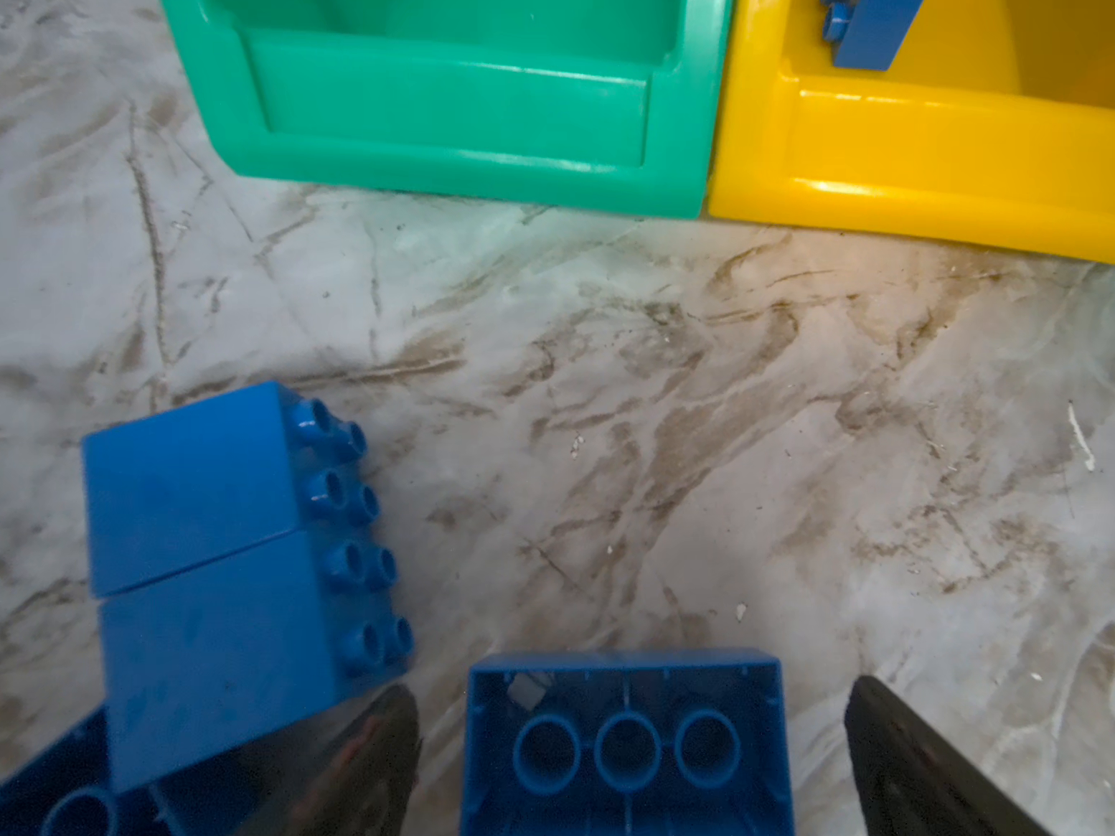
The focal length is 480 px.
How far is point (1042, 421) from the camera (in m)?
0.14
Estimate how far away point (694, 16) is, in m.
0.10
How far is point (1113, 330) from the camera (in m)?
0.15
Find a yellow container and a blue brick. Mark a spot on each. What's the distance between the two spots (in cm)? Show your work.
Yellow container: pixel (1071, 121), depth ≈ 10.6 cm
Blue brick: pixel (631, 749), depth ≈ 9.3 cm
Gap in the image plane ≈ 15.6 cm
Depth gap = 10.6 − 9.3 = 1.3 cm
Distance = √(gap in the image plane² + depth gap²) = √(15.6² + 1.3²) = 15.7 cm
